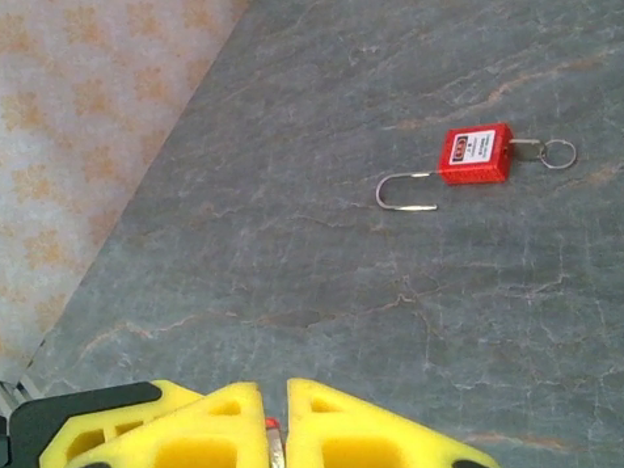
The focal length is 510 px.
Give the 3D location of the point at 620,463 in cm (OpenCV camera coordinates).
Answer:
(15.1, 11.2, 26.4)

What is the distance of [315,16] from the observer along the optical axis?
0.627 metres

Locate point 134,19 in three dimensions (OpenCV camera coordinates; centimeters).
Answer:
(-25.6, -31.0, 71.0)

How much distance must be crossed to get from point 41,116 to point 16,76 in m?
0.056

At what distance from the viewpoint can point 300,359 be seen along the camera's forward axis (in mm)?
398

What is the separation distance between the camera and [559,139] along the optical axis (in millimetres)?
362

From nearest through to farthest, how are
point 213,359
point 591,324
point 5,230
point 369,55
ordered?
point 591,324, point 213,359, point 369,55, point 5,230

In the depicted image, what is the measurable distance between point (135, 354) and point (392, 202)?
0.989 ft

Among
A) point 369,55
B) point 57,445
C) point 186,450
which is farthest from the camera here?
point 369,55

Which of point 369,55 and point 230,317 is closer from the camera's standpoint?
point 230,317

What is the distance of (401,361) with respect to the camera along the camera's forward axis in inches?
13.86

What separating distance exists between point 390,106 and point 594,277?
0.237m

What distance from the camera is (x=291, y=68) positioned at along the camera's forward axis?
59.9 centimetres

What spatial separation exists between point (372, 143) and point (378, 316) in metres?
0.165

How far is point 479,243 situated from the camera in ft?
1.184

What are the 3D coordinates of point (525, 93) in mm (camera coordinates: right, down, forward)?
(162, -107, 397)

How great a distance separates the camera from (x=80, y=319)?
1.988 feet

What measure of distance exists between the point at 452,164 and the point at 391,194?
62 millimetres

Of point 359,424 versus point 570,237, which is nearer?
point 359,424

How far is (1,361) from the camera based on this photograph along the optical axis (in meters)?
0.669

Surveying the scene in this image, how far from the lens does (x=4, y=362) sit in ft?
2.205

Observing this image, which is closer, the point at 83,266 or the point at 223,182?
the point at 223,182

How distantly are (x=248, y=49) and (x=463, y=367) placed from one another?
20.61 inches
